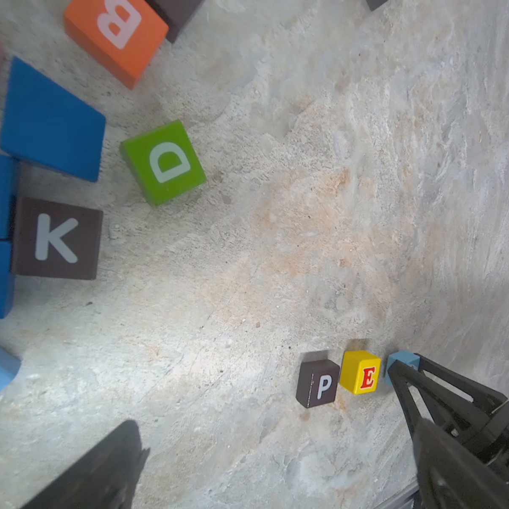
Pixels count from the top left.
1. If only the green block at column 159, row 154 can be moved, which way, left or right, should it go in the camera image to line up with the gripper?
Right.
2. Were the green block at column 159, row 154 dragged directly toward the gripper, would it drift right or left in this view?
Right.
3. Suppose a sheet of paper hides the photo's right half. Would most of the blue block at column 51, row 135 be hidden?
No.
